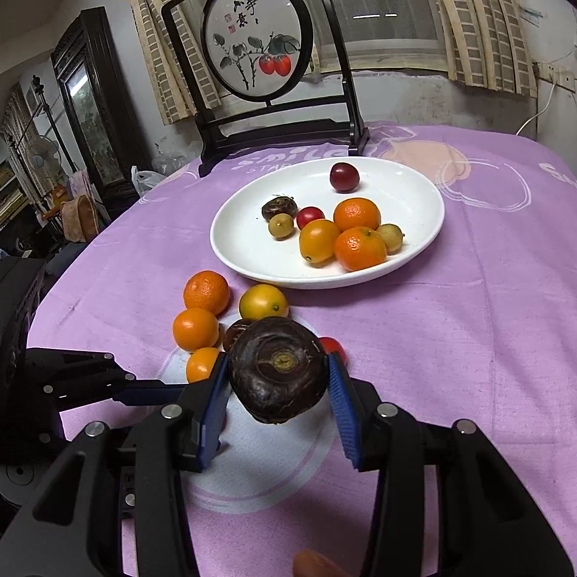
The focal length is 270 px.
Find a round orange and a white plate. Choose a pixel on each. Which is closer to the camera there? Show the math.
Round orange: at (359, 247), depth ≈ 20.3 cm
White plate: at (409, 201), depth ≈ 27.4 cm
Comparison: 20.3 < 27.4
Closer to the camera: round orange
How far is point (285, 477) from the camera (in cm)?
13.7
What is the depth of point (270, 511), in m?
0.122
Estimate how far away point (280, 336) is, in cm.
11.5
